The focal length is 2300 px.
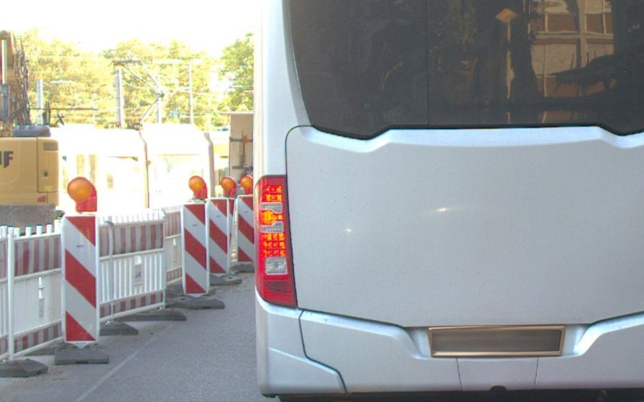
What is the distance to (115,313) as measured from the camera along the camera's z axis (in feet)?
61.4

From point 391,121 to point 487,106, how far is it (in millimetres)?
495

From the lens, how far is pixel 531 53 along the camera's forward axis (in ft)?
37.9

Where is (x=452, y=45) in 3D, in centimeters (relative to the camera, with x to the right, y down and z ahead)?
(65, -78, 1157)

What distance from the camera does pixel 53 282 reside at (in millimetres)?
18306

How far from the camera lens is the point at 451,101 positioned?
37.9 ft

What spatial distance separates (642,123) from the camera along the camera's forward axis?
11517 millimetres

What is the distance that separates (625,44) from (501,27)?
2.08 feet

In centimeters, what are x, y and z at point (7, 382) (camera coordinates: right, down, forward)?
(-229, 131, 1686)

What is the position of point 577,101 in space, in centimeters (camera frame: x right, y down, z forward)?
(129, -50, 1155)

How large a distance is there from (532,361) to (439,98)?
1.39 m

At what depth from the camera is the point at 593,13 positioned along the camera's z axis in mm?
11511

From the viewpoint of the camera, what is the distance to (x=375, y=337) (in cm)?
1158

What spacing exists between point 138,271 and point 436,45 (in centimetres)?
1087

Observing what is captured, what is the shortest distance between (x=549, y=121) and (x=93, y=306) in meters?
7.85

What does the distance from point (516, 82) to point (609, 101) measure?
48 cm

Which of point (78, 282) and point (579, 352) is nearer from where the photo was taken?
point (579, 352)

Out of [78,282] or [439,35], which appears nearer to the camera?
[439,35]

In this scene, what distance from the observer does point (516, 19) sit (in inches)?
453

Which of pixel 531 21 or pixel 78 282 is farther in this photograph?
pixel 78 282

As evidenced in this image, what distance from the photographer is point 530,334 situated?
11.6 m
